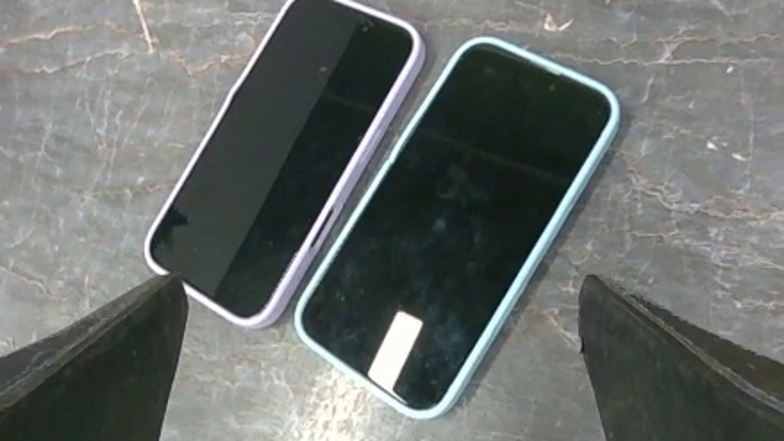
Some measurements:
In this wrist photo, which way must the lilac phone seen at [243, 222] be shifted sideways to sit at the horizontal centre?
right
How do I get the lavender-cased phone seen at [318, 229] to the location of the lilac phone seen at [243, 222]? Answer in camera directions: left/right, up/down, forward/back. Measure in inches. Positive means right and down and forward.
(-1.3, -0.1, 0.5)
